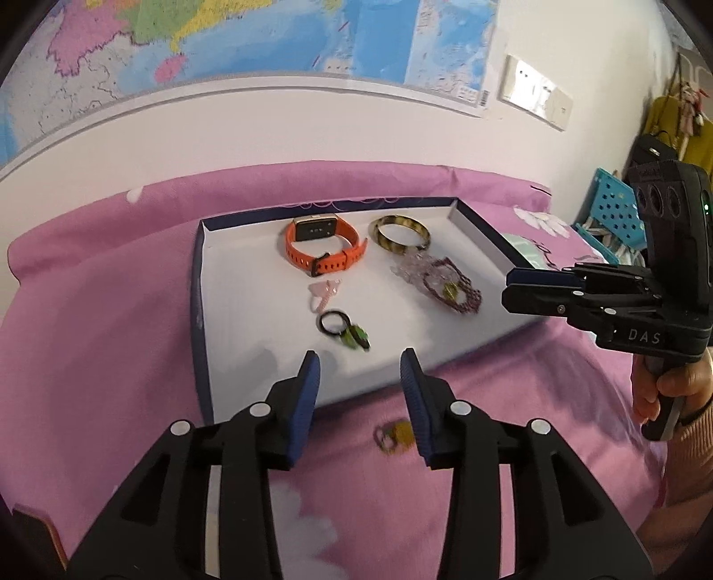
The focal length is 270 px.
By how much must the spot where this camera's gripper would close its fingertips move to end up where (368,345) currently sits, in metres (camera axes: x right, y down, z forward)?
(0.007, 0.003, 0.046)

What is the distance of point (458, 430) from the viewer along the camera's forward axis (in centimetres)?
7.0

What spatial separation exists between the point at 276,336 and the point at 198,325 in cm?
5.4

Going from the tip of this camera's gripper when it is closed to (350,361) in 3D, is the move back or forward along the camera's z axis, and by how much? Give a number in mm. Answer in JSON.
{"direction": "forward", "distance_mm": 44}

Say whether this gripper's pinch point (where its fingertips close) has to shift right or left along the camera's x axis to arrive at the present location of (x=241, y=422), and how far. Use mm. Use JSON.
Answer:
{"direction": "left", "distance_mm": 36}

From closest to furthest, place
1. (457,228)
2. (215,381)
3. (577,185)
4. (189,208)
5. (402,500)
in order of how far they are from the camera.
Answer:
1. (402,500)
2. (215,381)
3. (189,208)
4. (457,228)
5. (577,185)

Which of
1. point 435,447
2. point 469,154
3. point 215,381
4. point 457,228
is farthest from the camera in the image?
point 469,154

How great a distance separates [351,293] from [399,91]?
0.871 feet

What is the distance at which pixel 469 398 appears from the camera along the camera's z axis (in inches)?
6.53

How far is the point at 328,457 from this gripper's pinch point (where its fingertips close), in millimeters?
60

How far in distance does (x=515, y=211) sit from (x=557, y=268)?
0.147 meters

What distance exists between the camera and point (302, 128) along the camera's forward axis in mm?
275

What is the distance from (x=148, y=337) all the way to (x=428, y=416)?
0.622 ft

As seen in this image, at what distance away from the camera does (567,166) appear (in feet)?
1.637

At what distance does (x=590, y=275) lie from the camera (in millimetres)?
148

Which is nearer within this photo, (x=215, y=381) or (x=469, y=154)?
(x=215, y=381)

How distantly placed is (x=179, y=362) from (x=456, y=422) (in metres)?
0.167

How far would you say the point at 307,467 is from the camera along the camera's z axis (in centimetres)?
12.2

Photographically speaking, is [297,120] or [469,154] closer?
[297,120]

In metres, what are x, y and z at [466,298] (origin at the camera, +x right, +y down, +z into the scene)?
(0.096, 0.009, 0.231)

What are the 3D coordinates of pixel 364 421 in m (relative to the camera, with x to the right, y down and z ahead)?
(0.003, 0.078, 0.147)

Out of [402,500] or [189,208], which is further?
[189,208]

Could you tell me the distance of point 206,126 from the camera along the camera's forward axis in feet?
0.744

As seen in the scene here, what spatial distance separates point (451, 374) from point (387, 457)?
0.075 metres

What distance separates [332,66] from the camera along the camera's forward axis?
0.232 metres

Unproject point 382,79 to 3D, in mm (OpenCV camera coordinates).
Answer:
(28, -252, 261)

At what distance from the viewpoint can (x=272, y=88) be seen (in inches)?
8.98
